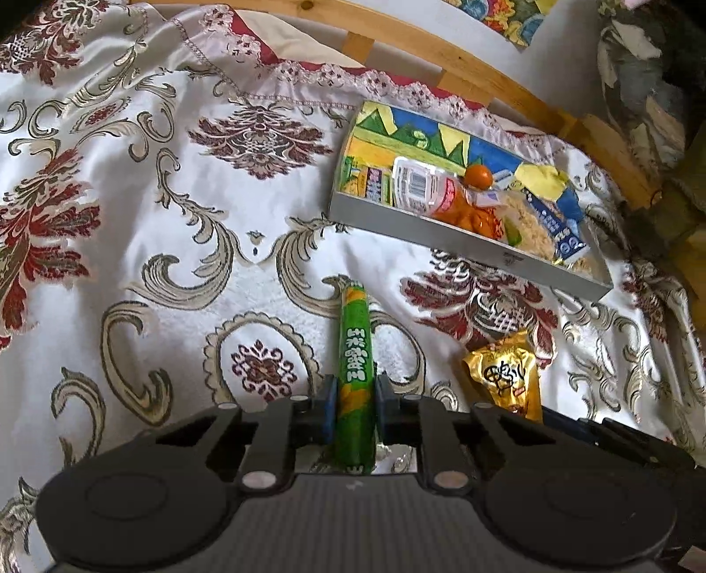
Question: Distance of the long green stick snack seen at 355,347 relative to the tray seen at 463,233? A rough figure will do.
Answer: Approx. 0.17 meters.

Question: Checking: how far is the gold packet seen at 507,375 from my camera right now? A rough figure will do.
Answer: Approx. 0.19 meters.

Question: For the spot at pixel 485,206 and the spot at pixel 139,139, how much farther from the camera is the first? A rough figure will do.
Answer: Approx. 0.11 meters.

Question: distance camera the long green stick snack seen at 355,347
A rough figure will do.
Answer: Approx. 0.17 meters.

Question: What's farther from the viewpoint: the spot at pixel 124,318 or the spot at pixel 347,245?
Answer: The spot at pixel 347,245.

